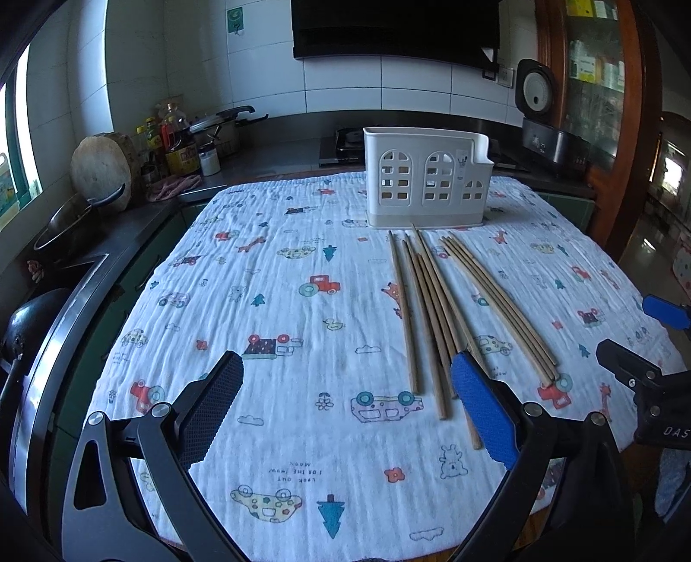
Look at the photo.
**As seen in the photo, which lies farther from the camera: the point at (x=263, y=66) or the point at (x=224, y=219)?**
The point at (x=263, y=66).

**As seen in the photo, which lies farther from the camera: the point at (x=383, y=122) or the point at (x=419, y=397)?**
The point at (x=383, y=122).

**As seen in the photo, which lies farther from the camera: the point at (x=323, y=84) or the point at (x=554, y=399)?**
The point at (x=323, y=84).

